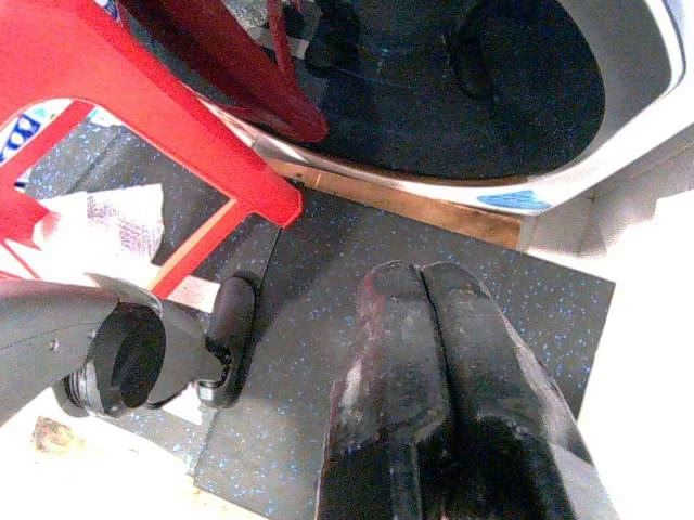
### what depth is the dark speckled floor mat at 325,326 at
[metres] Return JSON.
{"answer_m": 0.643}

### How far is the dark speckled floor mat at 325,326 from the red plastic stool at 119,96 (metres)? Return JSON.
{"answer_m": 0.404}

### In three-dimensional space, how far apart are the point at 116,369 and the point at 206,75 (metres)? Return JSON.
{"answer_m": 0.318}

